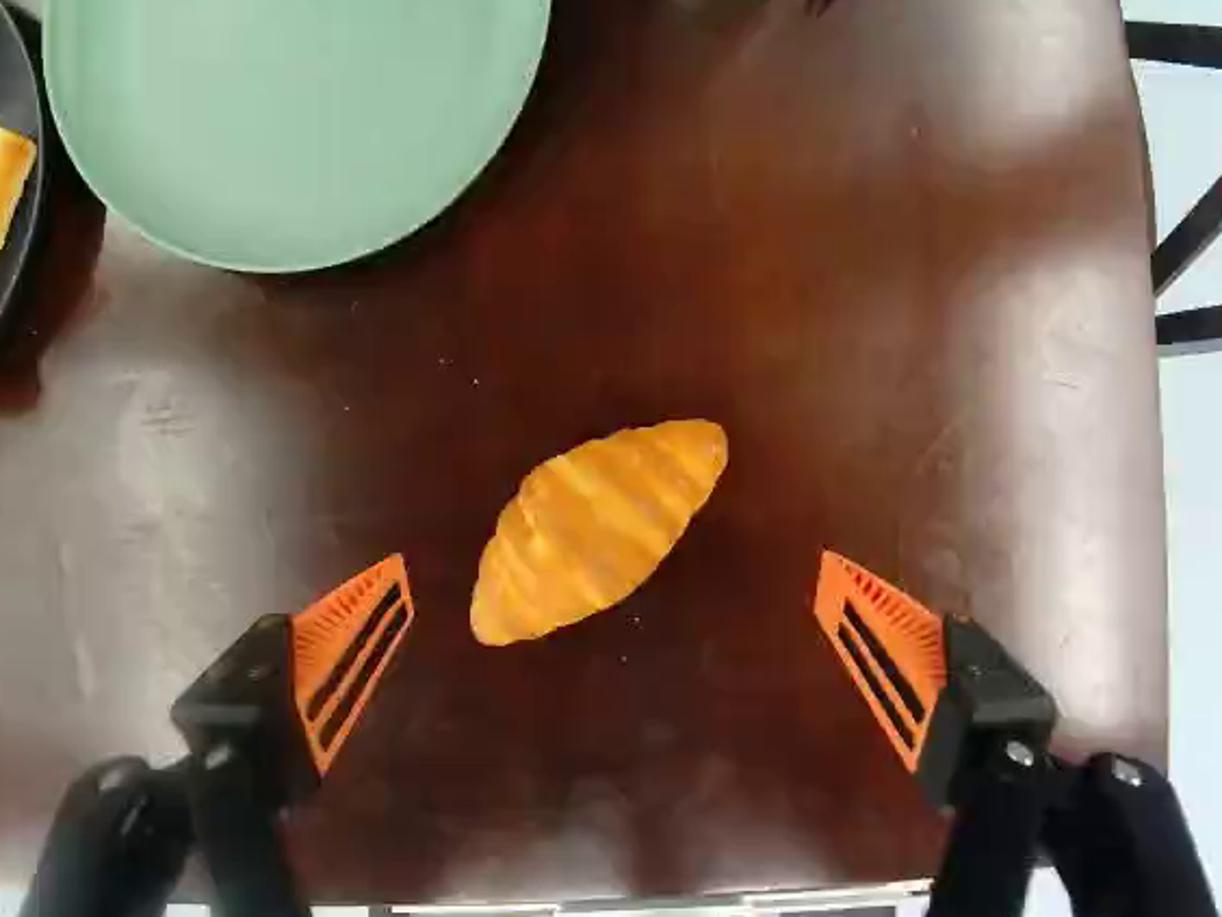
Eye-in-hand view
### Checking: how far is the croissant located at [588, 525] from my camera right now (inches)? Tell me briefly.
It's roughly 8.2 inches from the lens.

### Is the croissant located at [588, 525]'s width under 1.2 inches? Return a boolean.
False

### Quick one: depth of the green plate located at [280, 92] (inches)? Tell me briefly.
Close to 9.5 inches.

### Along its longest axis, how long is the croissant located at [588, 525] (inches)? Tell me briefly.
4.6 inches end to end.

